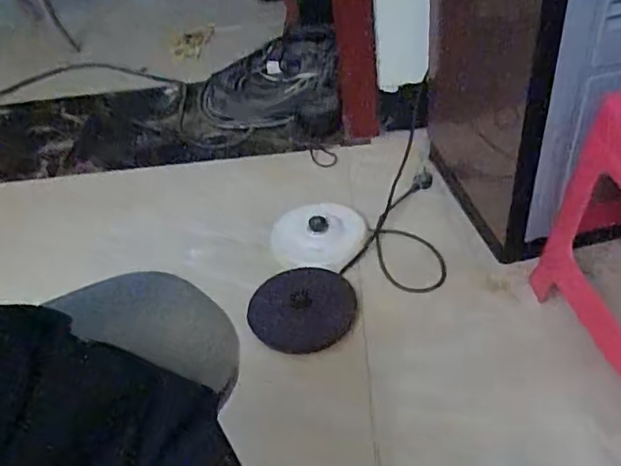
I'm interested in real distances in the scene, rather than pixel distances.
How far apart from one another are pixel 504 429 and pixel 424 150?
2.027ft

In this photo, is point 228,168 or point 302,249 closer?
point 302,249

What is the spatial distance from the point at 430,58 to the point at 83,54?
1.224 metres

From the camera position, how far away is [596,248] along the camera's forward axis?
88.8 centimetres

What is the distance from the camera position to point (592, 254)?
888 millimetres

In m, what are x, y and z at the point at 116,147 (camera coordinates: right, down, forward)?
(-0.471, -0.208, 1.408)

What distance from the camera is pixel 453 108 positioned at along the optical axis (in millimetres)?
1140

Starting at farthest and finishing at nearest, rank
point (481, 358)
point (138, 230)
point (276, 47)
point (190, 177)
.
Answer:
point (276, 47) → point (190, 177) → point (138, 230) → point (481, 358)

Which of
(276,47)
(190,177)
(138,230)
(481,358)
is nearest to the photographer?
(481,358)

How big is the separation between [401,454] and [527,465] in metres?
0.145

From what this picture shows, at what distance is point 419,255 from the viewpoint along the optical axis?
93.5 centimetres

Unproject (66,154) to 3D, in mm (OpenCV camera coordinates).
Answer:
(-593, -189, 1413)

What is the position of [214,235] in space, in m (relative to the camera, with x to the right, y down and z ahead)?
(-0.176, 0.005, 1.063)

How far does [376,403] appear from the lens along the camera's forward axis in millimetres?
731

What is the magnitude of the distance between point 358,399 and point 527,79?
2.017ft

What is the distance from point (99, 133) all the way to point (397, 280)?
35.47 inches

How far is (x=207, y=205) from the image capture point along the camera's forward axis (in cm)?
115.2

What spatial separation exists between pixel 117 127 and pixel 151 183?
29.4 cm

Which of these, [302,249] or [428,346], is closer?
[428,346]

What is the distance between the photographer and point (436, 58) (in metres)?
1.059

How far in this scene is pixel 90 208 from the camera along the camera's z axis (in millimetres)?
1151

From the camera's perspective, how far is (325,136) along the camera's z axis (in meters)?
1.296
